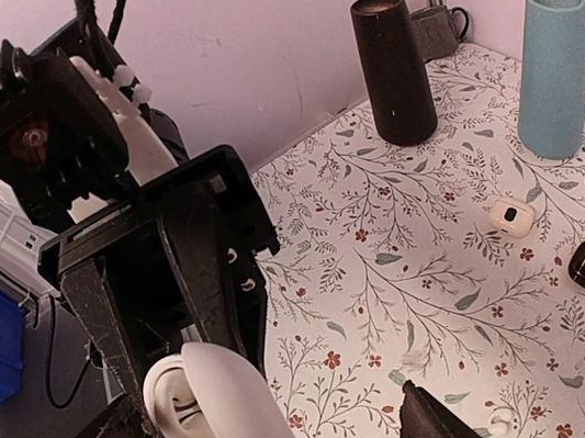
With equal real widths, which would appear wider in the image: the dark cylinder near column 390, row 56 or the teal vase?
The teal vase
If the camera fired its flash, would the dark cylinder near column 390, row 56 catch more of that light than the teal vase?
No
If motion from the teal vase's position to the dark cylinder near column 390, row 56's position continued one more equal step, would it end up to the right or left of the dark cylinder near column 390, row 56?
Left
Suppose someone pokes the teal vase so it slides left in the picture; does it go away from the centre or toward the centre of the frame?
Toward the centre
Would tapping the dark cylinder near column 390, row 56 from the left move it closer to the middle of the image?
No
